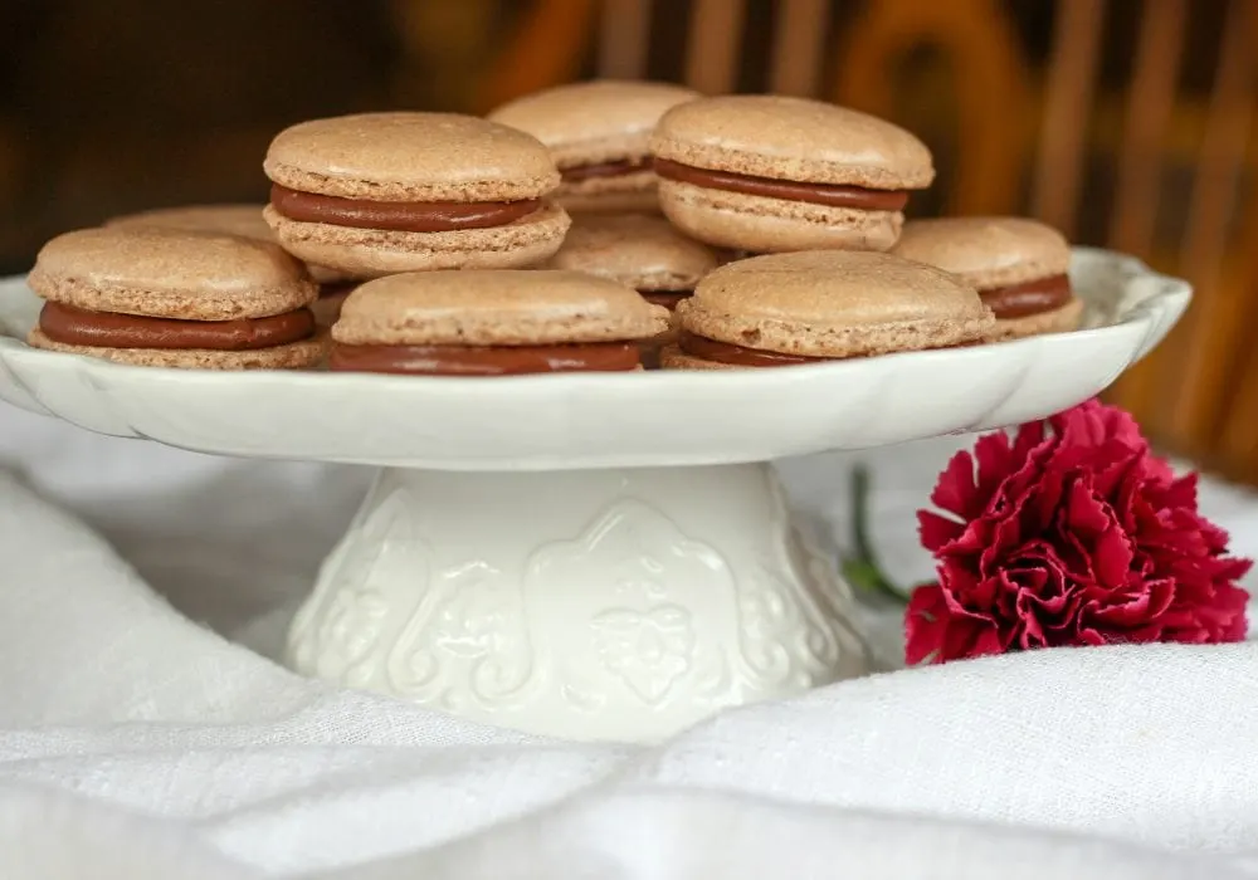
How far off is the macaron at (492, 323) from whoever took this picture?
33.4 centimeters.
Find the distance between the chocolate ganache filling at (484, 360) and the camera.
33.6 centimeters.
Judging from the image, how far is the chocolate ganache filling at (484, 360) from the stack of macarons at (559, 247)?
5.2 centimeters.
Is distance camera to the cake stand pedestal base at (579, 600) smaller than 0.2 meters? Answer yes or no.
No.
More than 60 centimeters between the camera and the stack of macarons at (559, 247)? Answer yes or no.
No.
